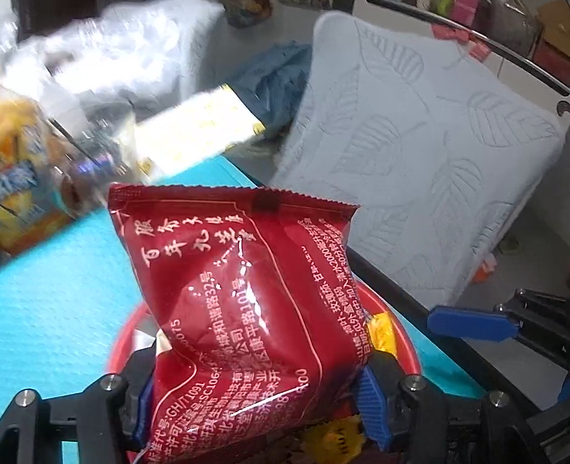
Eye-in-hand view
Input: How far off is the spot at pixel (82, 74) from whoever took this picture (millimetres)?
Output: Its depth is about 414 mm.
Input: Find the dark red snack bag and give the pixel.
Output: (241, 320)
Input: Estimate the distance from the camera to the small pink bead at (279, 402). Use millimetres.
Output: I don't see any small pink bead in this image.
